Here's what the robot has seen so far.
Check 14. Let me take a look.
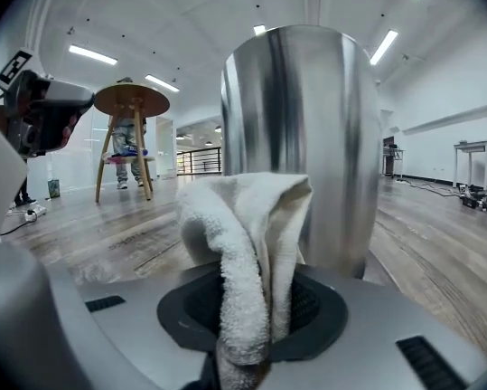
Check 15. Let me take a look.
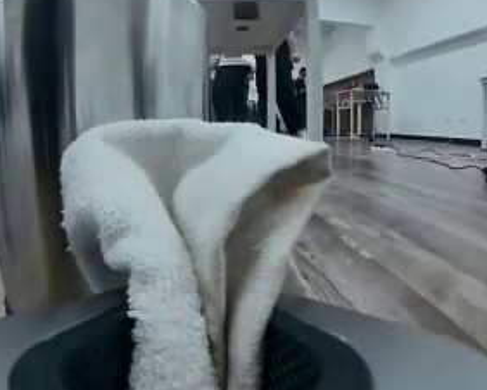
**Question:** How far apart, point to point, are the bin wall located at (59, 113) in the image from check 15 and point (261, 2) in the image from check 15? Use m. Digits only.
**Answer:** 1.04

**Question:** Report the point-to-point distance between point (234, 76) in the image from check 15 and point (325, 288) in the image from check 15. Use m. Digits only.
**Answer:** 2.31

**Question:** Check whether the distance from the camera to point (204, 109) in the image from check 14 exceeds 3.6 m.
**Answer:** Yes

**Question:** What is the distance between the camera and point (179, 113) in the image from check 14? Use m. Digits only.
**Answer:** 4.97

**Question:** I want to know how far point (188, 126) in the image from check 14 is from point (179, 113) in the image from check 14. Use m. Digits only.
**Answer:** 0.67

